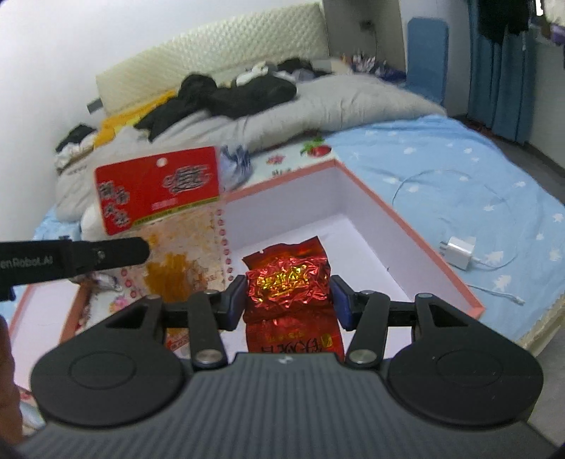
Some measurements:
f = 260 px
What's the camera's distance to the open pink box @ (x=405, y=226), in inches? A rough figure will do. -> 11 inches
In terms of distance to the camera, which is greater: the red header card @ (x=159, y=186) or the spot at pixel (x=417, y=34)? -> the spot at pixel (x=417, y=34)
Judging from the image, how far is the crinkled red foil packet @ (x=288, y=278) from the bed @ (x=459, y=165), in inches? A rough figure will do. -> 24 inches
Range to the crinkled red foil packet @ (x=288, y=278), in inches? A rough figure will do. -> 5 inches
